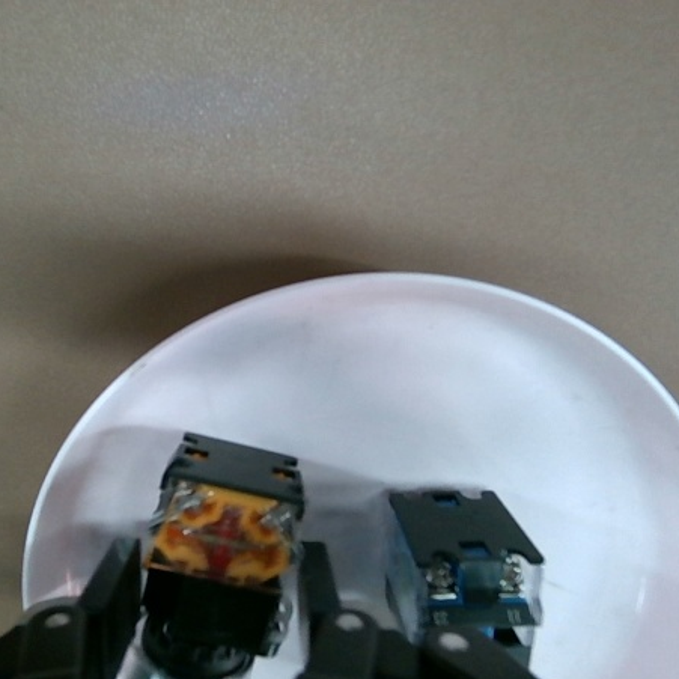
Input: For the pink plate at pixel 407,362, what's the left/right correction for the gripper? Tell me briefly.
Output: 1.9in to the right, roughly.
Input: How far must the end effector travel sideways and vertically to aim directly at the orange switch at pixel 223,539? Reply in plain English.
Output: Needs 0.1in to the right and 0.9in up to point at the orange switch at pixel 223,539.
Input: wrist camera: gripper needs up or down to point at the pink plate at pixel 407,362? Answer in a sentence.
Output: The gripper should go up.
